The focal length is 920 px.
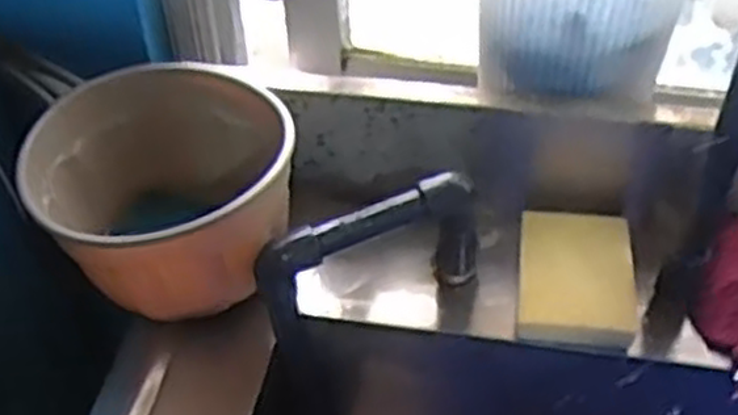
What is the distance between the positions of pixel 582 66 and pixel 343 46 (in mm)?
239

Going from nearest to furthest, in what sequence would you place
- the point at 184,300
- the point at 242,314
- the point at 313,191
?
1. the point at 184,300
2. the point at 242,314
3. the point at 313,191

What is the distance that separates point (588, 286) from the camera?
0.595 m

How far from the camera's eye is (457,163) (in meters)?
0.665

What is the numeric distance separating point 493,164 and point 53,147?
0.305 m

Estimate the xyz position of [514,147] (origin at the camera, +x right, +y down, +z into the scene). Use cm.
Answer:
(10.2, -4.2, 65.1)

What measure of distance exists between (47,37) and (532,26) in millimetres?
361

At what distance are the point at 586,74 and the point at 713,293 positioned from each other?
0.548 feet

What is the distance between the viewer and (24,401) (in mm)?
745

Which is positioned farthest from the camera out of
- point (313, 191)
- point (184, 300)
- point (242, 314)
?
point (313, 191)

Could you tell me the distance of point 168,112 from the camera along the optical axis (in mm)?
664

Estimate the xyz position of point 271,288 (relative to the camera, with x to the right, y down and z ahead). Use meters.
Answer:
(-0.060, 0.049, 0.559)

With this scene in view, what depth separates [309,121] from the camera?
660mm

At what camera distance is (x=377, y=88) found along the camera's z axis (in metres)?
0.662

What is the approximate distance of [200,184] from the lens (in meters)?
0.690

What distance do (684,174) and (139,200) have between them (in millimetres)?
384

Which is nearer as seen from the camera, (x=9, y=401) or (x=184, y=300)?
(x=184, y=300)

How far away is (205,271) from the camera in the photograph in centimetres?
57.1

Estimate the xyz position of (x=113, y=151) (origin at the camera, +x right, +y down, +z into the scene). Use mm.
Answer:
(-180, -39, 652)

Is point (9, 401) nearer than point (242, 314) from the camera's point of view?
No

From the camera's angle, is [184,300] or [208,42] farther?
[208,42]

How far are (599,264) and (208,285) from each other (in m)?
0.255

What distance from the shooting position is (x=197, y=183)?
0.689 m
